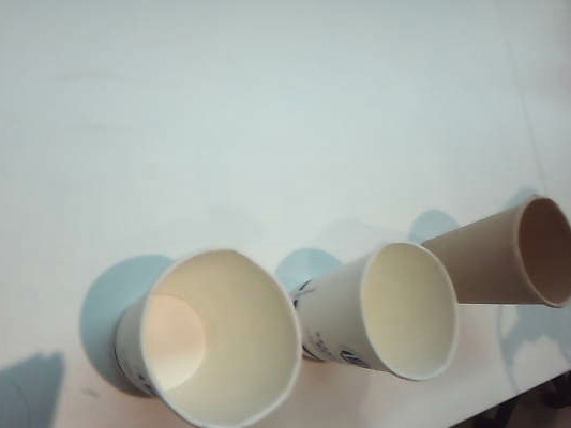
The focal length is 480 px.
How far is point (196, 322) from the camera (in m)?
0.28
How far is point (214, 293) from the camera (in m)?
0.26
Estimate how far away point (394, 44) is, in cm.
42.4
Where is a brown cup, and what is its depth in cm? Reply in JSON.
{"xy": [514, 256], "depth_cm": 30.3}
